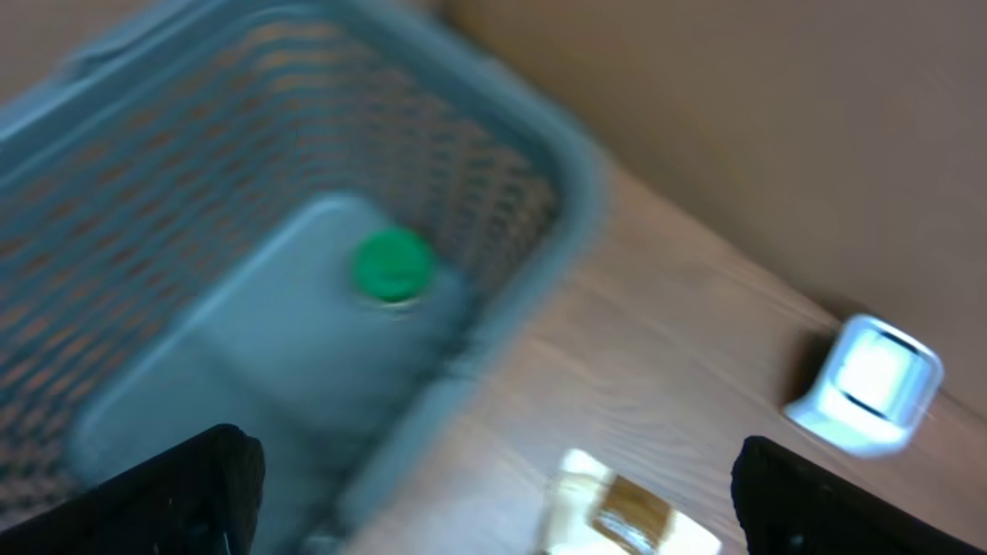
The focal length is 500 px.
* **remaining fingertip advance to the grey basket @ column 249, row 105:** 34.1 cm
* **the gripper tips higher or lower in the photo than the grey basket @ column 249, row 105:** lower
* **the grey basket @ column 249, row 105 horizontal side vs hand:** left
